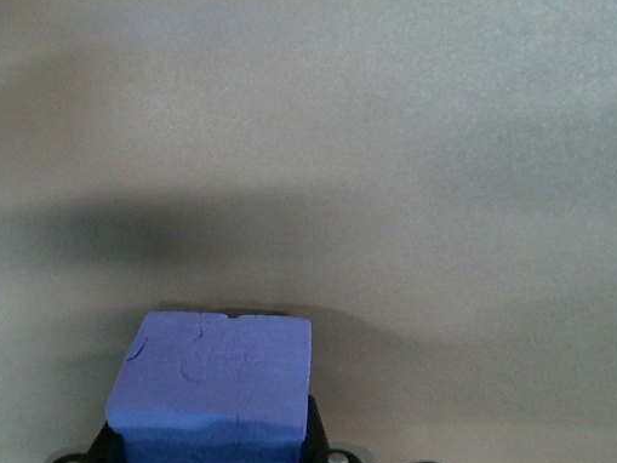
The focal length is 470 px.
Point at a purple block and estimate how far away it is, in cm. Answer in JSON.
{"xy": [209, 401], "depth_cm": 13.0}
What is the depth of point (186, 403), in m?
0.130
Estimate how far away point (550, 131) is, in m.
0.156
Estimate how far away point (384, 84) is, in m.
0.166
